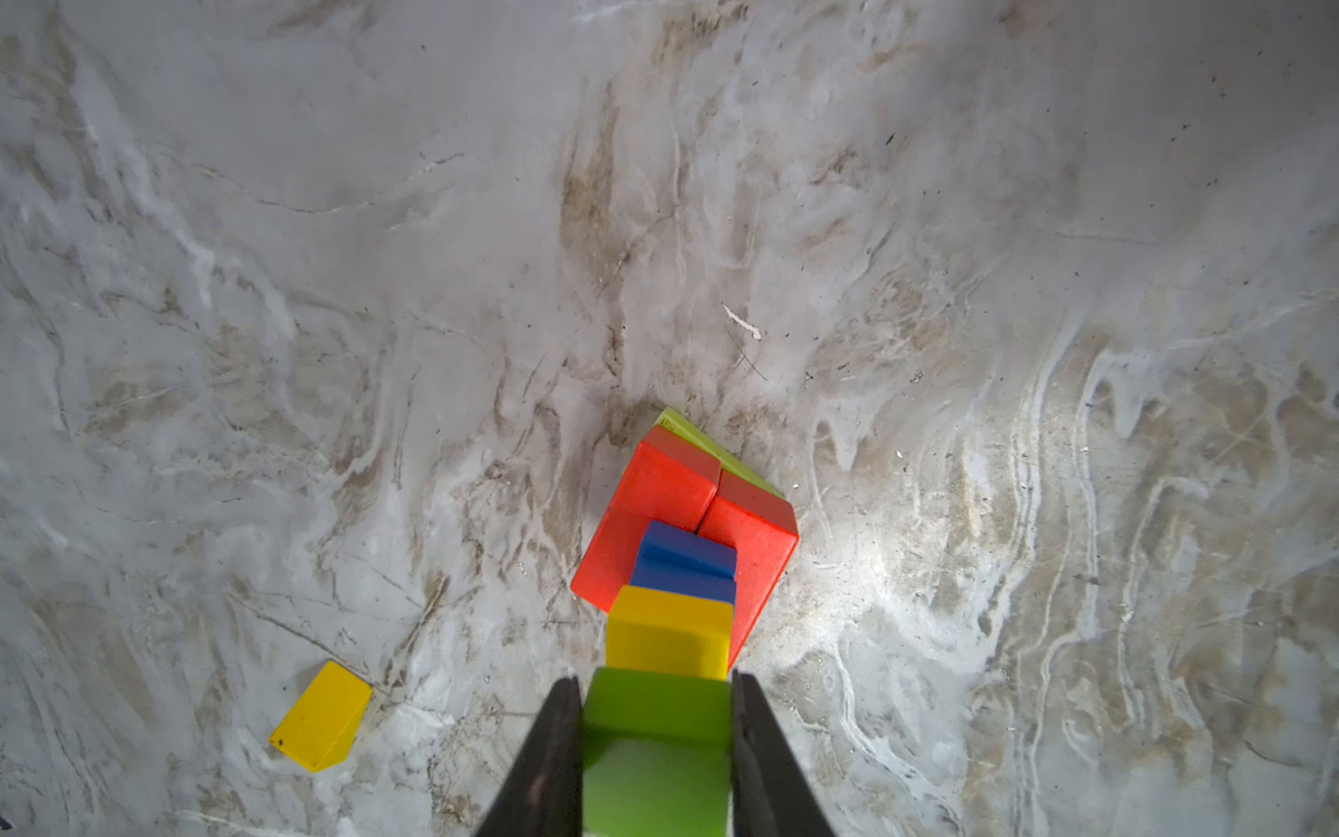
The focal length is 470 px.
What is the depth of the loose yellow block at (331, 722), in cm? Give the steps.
Actual size ~ 3.5 cm
Opposite edges: (299, 699), (354, 739)
Size in the image = sqrt((354 - 299)**2 + (739 - 699)**2) = 68 px
Distance from the camera = focal length * actual size / size in the image = 470 * 3.5 / 68 = 24.2 cm
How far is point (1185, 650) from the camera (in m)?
0.178
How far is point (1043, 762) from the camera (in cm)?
19.8
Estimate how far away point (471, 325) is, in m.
0.203
